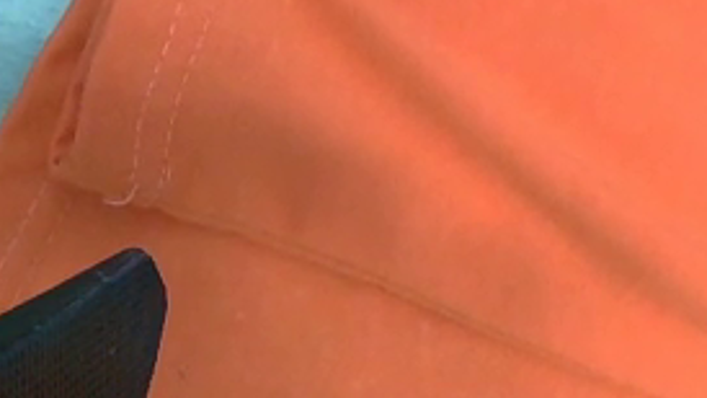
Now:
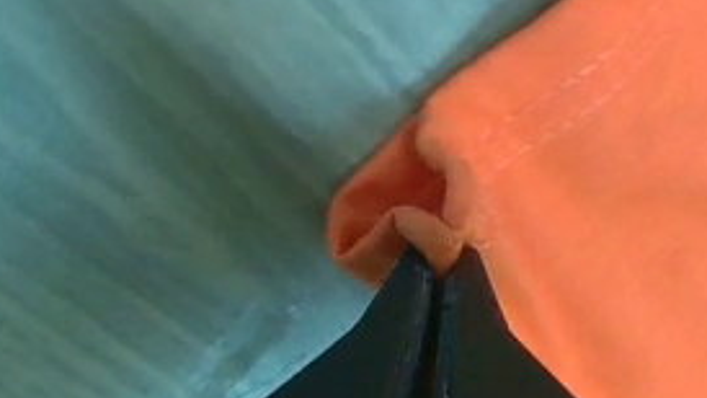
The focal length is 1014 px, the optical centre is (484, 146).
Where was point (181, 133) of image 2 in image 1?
out of view
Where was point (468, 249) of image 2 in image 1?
moved
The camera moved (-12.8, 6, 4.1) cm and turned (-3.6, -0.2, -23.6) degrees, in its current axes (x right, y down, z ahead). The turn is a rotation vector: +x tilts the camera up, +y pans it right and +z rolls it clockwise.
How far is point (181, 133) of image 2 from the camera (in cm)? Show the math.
Same point in image 1: out of view, so can't triangulate
Depth ≈ 14.6 cm
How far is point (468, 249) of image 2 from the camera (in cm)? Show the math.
Same point in image 1: it moved, so can't triangulate
Depth ≈ 14.8 cm
